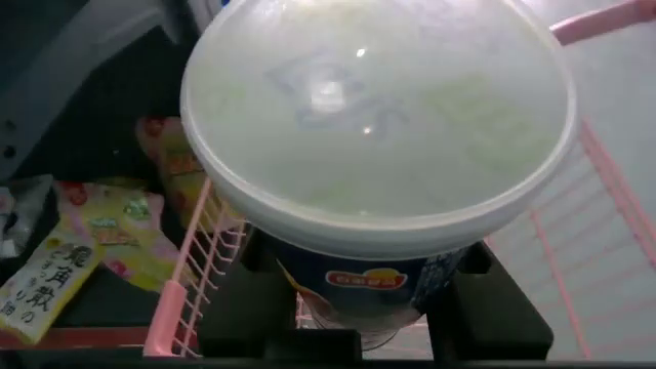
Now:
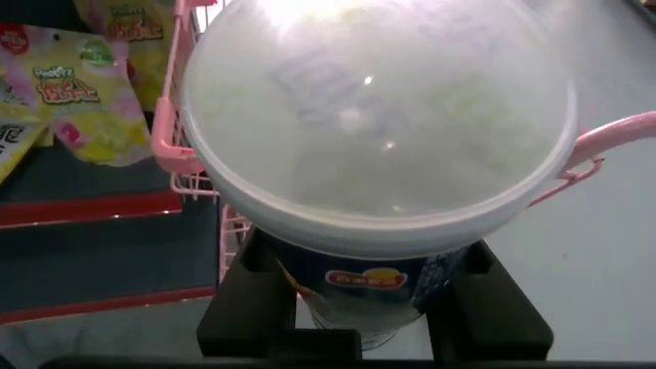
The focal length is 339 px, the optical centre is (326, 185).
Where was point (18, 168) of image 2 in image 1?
[82, 290]
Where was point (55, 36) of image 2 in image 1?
[106, 193]
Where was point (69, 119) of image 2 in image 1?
[117, 257]
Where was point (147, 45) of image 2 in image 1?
[195, 176]
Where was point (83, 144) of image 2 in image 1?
[129, 275]
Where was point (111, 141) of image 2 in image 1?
[153, 276]
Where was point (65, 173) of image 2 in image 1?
[116, 298]
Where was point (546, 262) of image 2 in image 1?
out of view
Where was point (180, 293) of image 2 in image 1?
out of view
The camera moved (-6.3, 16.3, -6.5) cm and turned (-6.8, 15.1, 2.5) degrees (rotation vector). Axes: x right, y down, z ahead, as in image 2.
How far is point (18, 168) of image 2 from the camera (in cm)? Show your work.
Match in image 1: (82, 290)
Lens distortion: small
Corrected for the turn = (82, 290) rotated by (6.8, -15.1, -2.5) degrees = (-70, 284)
Shift in y = 284 - 168 = 116 px
Pixels from centre = 284 - 185 = 99 px
Depth = (focal length * move down - pixels from centre * move ahead) / shift = (339 * 16.3 - 99 * (-6.5)) / 116 = (5525.7 - (-643.5)) / 116 = 6169.2 / 116 = 53.2 cm
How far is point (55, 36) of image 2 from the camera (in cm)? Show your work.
Match in image 1: (106, 193)
Lens distortion: small
Corrected for the turn = (106, 193) rotated by (6.8, -15.1, -2.5) degrees = (-53, 164)
Shift in y = 164 - 36 = 128 px
Pixels from centre = 164 - 185 = -21 px
Depth = (focal length * move down - pixels from centre * move ahead) / shift = (339 * 16.3 - (-21) * (-6.5)) / 128 = (5525.7 - 136.5) / 128 = 5389.2 / 128 = 42.1 cm
